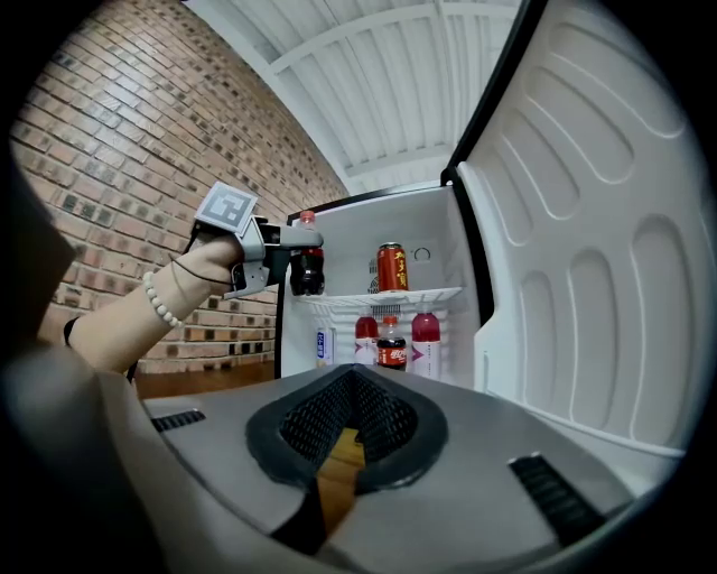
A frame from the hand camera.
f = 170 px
Estimate the real-world distance between the red can at x=392, y=256 and the bottle at x=424, y=327. Give it in inches.
Answer:
6.7 in
From end to end, how long is the red can at x=392, y=256, in inches?
Answer:
4.2 in
Can the hand, opened 4 in, get around the red can at x=392, y=256?
Answer:
yes
Can you tell how far the red label at x=392, y=358 is from the camera, in inches?
Answer:
12.0 in
